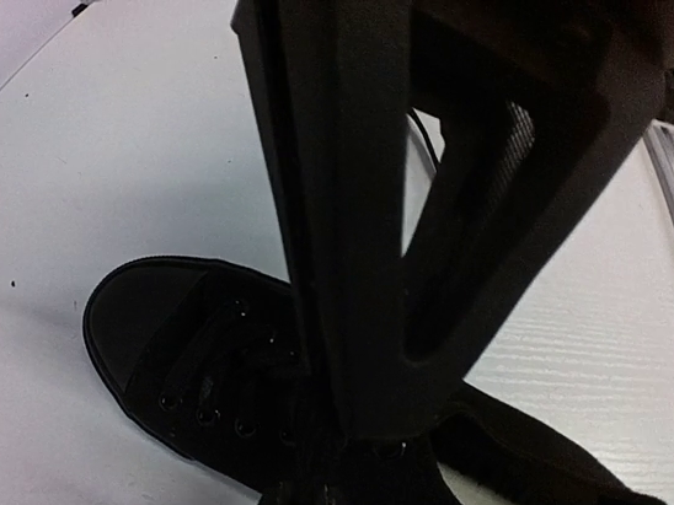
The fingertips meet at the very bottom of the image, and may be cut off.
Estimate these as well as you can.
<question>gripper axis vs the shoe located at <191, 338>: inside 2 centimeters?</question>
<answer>No</answer>
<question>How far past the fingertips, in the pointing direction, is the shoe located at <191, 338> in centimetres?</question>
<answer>7.0 centimeters</answer>
